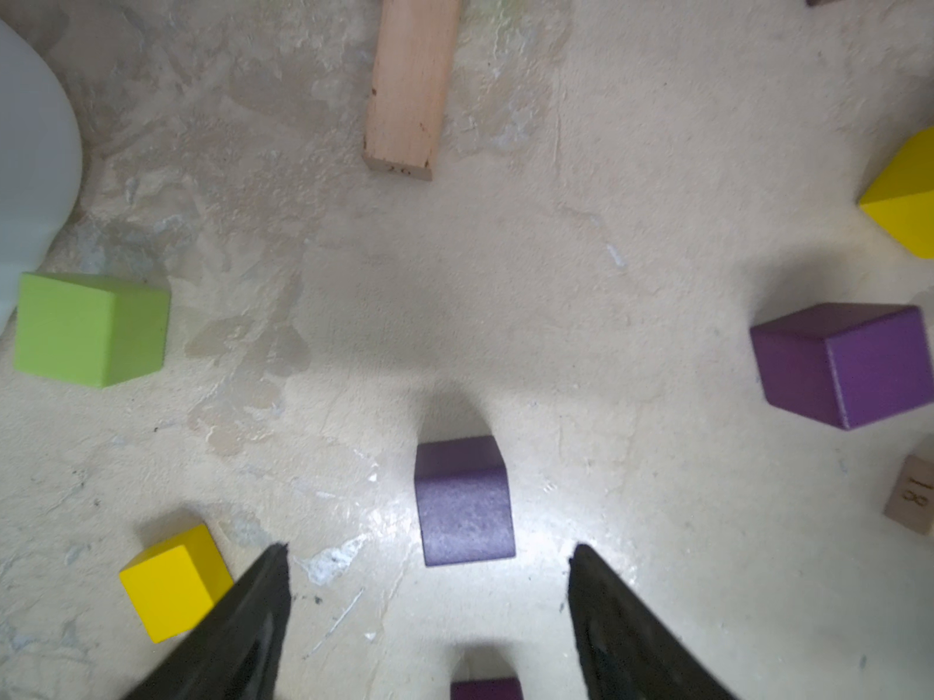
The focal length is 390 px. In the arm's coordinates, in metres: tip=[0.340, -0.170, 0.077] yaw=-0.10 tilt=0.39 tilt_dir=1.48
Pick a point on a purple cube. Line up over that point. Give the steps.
Purple cube: at (463, 497)
Spot straight below the gripper: (432, 499)
Gap right in the picture ≈ 0.010 m
Gap up in the picture ≈ 0.001 m
Picture right, in the arm's axes = (cos(yaw), sin(yaw)) = (cos(-0.10), sin(-0.10)) = (0.995, -0.100)
Picture up, in the arm's axes = (-sin(yaw), cos(yaw)) = (0.100, 0.995)
Move = gap right × picture right + gap up × picture up = 0.010 × (0.995, -0.100) + 0.001 × (0.100, 0.995) = (0.010, 0.000) m
Goal = tip + move = (0.340, -0.170) + (0.010, 0.000) = (0.350, -0.170) m
Distance to move = √(0.010² + 0.000²) = 0.010 m
Lined up before moving (within 0.02 m)? 0.010 < 0.02, so yes
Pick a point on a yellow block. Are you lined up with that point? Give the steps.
Yellow block: at (174, 579)
Spot straight below the gripper: (432, 499)
Gap right in the picture ≈ -0.097 m
Gap up in the picture ≈ -0.038 m
Picture right, in the arm's axes = (cos(yaw), sin(yaw)) = (cos(-0.10), sin(-0.10)) = (0.995, -0.100)
Picture up, in the arm's axes = (-sin(yaw), cos(yaw)) = (0.100, 0.995)
Move = gap right × picture right + gap up × picture up = -0.097 × (0.995, -0.100) + (-0.038) × (0.100, 0.995) = (-0.100, -0.028) m
Goal = tip + move = (0.340, -0.170) + (-0.100, -0.028) = (0.240, -0.198) m
Distance to move = √((-0.100)² + (-0.028)²) = 0.104 m
Lined up (within 0.02 m)? 0.104 ≥ 0.02, so no
